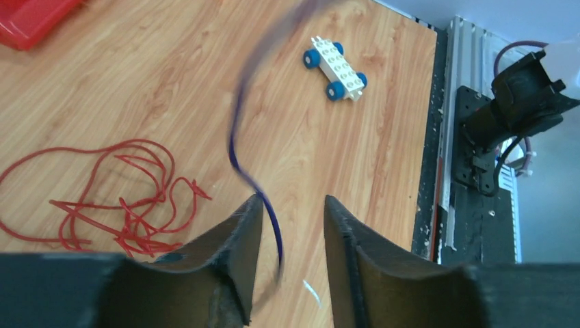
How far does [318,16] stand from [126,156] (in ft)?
1.274

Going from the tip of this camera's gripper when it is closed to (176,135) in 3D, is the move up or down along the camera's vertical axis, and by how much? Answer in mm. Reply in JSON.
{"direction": "up", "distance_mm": 55}

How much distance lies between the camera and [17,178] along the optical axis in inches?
11.47

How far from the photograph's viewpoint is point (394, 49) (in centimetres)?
53.3

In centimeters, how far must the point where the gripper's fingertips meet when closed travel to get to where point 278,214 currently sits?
20.4

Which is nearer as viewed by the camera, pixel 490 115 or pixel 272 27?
pixel 490 115

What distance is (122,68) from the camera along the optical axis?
1.218 ft

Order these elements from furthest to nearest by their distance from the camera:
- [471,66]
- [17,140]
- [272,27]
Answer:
[471,66] → [272,27] → [17,140]

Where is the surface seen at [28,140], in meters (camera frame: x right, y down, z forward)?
(-0.281, -0.028, 0.308)

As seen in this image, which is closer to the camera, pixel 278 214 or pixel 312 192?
pixel 278 214

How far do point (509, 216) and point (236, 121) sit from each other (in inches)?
16.50

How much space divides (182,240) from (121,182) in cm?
9.2

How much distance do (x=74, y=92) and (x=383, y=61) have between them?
45.4 cm

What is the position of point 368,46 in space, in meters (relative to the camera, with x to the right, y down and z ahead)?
(0.128, -0.211, 0.516)

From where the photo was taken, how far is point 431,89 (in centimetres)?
52.0

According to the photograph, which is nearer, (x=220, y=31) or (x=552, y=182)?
(x=220, y=31)

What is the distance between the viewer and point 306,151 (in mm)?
394

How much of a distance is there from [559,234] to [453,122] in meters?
0.230

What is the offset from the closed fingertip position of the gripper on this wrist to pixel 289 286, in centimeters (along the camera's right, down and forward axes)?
(-0.5, 11.2, 16.9)

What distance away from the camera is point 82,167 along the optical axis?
312 millimetres

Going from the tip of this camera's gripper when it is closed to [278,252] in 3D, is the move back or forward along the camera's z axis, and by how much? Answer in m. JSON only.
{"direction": "forward", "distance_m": 0.181}

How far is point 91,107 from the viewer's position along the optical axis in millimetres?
341

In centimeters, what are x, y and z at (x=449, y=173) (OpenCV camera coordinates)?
(23.1, 1.1, 44.3)

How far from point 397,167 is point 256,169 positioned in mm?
204

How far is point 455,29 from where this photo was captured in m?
0.613

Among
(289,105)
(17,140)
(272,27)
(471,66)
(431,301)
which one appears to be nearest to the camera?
(431,301)

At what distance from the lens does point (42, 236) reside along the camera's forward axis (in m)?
0.278
